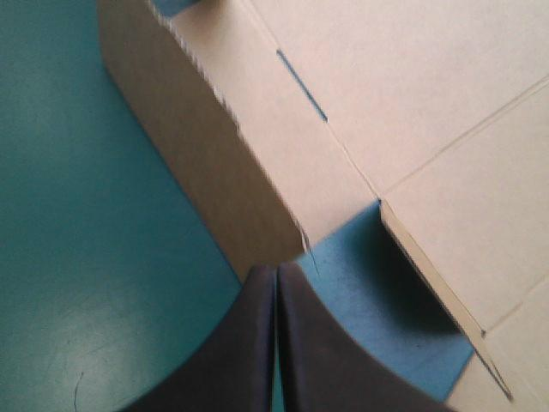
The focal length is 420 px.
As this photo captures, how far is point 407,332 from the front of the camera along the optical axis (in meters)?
0.262

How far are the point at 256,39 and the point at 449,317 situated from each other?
22.4cm

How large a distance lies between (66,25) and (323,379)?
1.038 ft

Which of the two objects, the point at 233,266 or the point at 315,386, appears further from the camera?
the point at 233,266

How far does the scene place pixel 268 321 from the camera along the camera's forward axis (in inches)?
3.45

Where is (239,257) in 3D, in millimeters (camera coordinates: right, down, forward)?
(-19, 44, 253)

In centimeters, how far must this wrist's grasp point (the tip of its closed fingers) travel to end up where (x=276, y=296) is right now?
2.0

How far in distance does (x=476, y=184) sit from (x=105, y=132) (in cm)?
24.9

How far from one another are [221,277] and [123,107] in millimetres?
134

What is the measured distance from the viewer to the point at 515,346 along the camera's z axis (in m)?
0.261

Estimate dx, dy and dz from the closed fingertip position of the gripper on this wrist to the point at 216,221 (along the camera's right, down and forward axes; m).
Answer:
(-0.035, -0.010, 0.136)

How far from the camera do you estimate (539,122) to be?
28.9 cm

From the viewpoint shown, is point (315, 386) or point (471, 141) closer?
point (315, 386)

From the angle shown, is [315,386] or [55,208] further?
[55,208]

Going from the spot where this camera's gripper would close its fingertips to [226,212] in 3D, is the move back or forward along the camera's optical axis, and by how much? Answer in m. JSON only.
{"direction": "forward", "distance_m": 0.117}

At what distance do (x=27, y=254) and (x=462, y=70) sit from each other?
1.026 feet

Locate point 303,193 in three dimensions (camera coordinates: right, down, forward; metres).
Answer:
(0.021, 0.006, 0.279)

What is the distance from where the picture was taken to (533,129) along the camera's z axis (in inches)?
11.33

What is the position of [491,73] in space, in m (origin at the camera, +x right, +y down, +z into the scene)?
(0.151, -0.077, 0.296)

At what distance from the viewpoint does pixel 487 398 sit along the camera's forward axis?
255 mm

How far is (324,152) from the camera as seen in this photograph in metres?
0.285

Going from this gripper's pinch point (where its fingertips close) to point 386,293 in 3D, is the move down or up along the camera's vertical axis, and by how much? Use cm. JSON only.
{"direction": "down", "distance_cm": 3.6}

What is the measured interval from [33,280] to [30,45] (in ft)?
0.529

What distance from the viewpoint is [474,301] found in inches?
10.45

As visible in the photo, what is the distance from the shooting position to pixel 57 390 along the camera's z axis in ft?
0.839
